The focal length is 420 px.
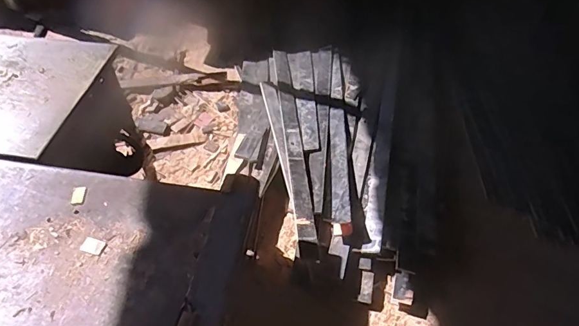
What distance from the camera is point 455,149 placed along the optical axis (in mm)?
1867

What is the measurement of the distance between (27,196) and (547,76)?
2043 millimetres

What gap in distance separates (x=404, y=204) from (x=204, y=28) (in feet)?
5.233

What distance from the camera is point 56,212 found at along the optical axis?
0.777m

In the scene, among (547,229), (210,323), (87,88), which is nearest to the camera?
(210,323)

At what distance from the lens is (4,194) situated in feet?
2.632

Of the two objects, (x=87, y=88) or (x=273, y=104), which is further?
(x=273, y=104)

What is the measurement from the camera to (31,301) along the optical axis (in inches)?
26.14

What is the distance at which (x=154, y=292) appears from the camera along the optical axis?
26.71 inches

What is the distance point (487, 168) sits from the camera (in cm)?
178.0

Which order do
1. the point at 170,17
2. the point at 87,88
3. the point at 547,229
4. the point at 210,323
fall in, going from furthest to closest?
the point at 170,17, the point at 547,229, the point at 87,88, the point at 210,323

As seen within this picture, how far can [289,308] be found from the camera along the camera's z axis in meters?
1.384

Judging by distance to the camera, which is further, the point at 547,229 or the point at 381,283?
the point at 547,229

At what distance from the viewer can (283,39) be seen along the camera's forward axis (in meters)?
2.531

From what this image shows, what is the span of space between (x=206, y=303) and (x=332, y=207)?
93.9 centimetres

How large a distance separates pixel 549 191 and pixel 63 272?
5.697 feet

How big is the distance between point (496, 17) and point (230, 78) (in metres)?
1.307

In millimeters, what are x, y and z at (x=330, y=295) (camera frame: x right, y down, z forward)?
(137, 435, 1377)

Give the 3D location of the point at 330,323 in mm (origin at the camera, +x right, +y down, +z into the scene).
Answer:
(132, 517, 1352)

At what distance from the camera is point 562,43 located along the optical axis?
1853mm

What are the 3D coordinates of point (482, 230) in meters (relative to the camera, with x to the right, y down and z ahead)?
(0.752, 0.265, 1.633)

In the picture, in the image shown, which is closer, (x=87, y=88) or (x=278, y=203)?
(x=87, y=88)

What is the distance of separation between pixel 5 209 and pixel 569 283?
5.760ft
